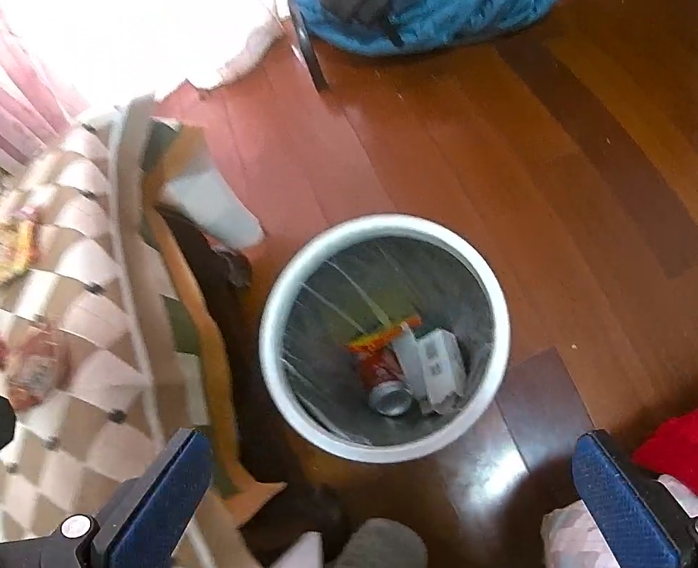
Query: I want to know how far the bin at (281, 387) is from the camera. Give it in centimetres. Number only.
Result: 43.3
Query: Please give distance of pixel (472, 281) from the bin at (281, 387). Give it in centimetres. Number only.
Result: 22.3
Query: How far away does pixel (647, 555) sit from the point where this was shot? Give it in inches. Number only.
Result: 2.2
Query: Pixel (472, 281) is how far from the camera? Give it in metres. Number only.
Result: 0.439
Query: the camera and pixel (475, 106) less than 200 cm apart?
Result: Yes
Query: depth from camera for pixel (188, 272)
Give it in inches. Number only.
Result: 21.1
